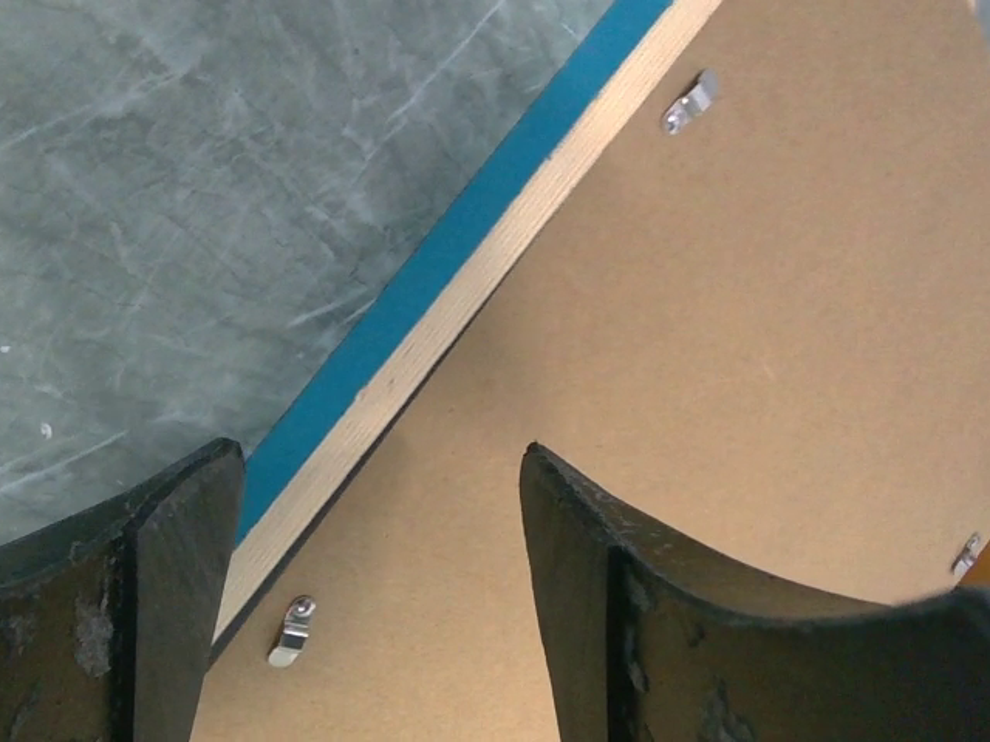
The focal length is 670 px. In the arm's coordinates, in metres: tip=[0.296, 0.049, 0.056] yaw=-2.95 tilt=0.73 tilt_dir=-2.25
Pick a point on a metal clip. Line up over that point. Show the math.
Metal clip: pixel (300, 609)
Where the gripper would land: (289, 376)
Error right in the image ≈ -0.010 m
Error up in the image ≈ -0.064 m
Image right, in the arm's axes = (cos(yaw), sin(yaw)) = (cos(-2.95), sin(-2.95)) = (-0.982, -0.190)
Image up, in the arm's axes = (-sin(yaw), cos(yaw)) = (0.190, -0.982)
Move = error right * image right + error up * image up = -0.010 * (-0.982, -0.190) + (-0.064) * (0.190, -0.982) = (-0.002, 0.065) m
Target = tip + move = (0.296, 0.049) + (-0.002, 0.065) = (0.294, 0.114) m
Distance to move = sqrt((-0.002)^2 + 0.065^2) = 0.065 m
Lined up already (within 0.02 m)? 0.065 >= 0.02, so no
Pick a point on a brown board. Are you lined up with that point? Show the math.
Brown board: pixel (766, 333)
Where the gripper would land: (289, 376)
Error right in the image ≈ 0.160 m
Error up in the image ≈ -0.007 m, after correcting for the viewing angle (in raw pixels, the point is above the landing spot)
Image right, in the arm's axes = (cos(yaw), sin(yaw)) = (cos(-2.95), sin(-2.95)) = (-0.982, -0.190)
Image up, in the arm's axes = (-sin(yaw), cos(yaw)) = (0.190, -0.982)
Move = error right * image right + error up * image up = 0.160 * (-0.982, -0.190) + (-0.007) * (0.190, -0.982) = (-0.158, -0.024) m
Target = tip + move = (0.296, 0.049) + (-0.158, -0.024) = (0.138, 0.025) m
Distance to move = sqrt((-0.158)^2 + (-0.024)^2) = 0.160 m
Lined up (within 0.02 m)? 0.160 >= 0.02, so no
